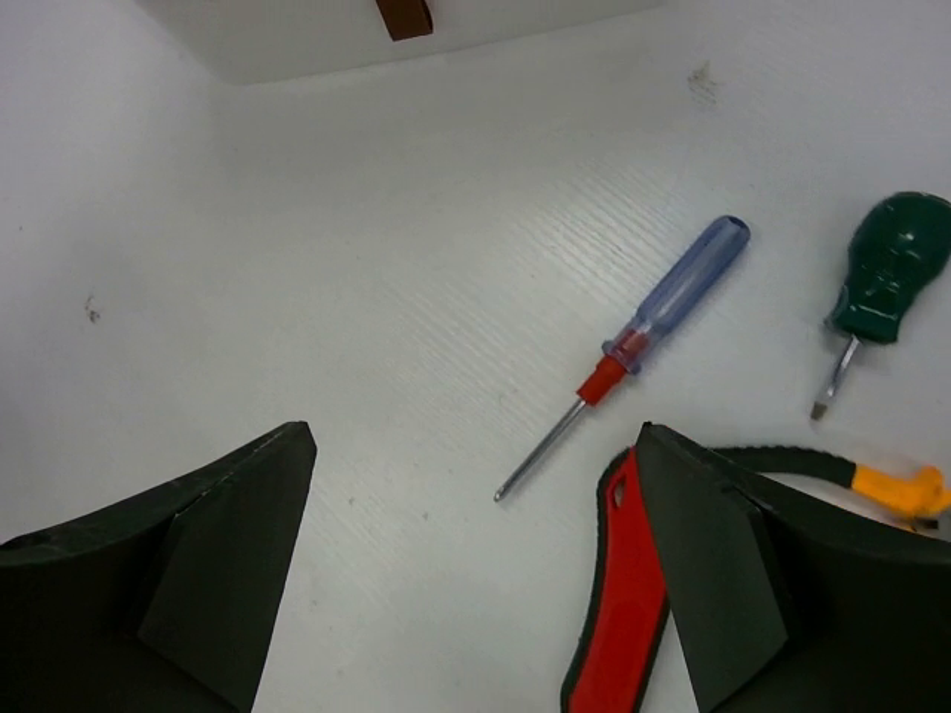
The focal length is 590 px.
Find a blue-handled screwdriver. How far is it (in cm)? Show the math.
Pixel: (715, 251)
Endpoints: (495, 499), (740, 222)
Size in the image = sqrt((740 - 495)**2 + (499 - 222)**2) = 370 px
Actual size ~ 16.2 cm
Depth = focal length * actual size / size in the image = 590 * 16.2 / 370 = 25.8 cm
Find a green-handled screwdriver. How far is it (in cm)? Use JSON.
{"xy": [899, 248], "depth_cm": 22.1}
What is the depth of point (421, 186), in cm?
30.1
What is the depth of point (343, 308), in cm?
30.4
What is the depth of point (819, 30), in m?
0.263
